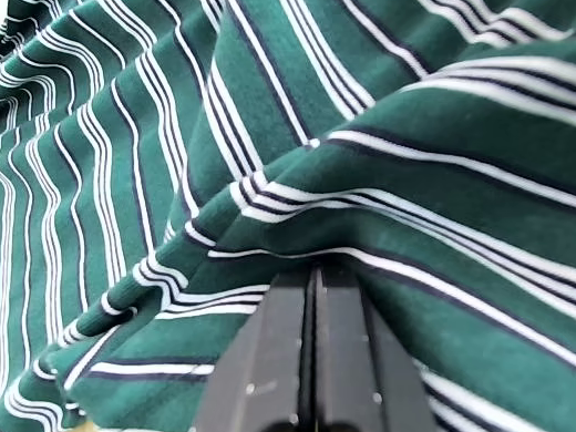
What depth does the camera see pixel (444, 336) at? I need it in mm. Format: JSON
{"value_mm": 74}
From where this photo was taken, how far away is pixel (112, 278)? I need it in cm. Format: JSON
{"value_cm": 13.7}
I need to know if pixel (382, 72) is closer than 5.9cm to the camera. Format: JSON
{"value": false}
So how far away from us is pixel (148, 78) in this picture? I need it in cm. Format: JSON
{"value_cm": 14.4}
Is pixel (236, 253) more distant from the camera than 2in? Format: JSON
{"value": true}
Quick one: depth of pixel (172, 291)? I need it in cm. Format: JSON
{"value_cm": 10.2}
